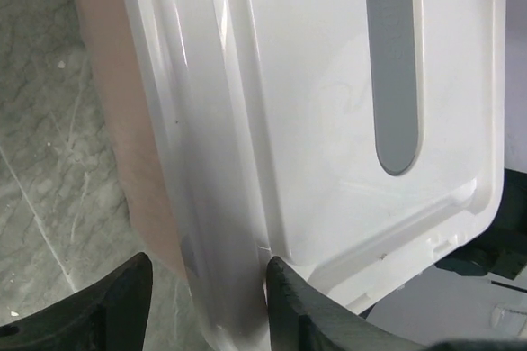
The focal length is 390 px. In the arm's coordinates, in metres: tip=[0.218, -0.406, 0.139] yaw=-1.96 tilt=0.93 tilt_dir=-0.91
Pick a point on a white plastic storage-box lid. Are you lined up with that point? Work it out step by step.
White plastic storage-box lid: pixel (332, 164)
Spot straight below the gripper: (207, 261)
Gap right in the picture: about 0.046 m
Gap up in the picture: about 0.037 m
Picture right, in the arm's axes = (cos(yaw), sin(yaw)) = (cos(-1.96), sin(-1.96)) = (-0.379, -0.925)
Picture up, in the arm's axes = (-sin(yaw), cos(yaw)) = (0.925, -0.379)
Move = gap right * picture right + gap up * picture up = 0.046 * (-0.379, -0.925) + 0.037 * (0.925, -0.379) = (0.017, -0.057) m
Goal = tip + move = (0.218, -0.406) + (0.017, -0.057) = (0.235, -0.463) m
Distance to move = sqrt(0.017^2 + (-0.057)^2) = 0.059 m
Lined up (within 0.02 m)? 0.059 >= 0.02, so no
